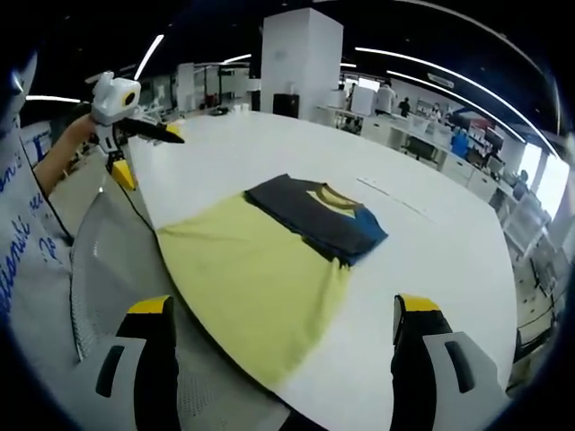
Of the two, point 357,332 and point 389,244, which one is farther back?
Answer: Point 389,244
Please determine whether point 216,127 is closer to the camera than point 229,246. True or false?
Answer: False
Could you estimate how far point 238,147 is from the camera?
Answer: 77.0 cm
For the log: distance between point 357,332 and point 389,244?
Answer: 21.5 cm
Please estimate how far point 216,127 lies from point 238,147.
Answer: 47.6 cm
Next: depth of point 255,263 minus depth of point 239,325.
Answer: 8.9 cm
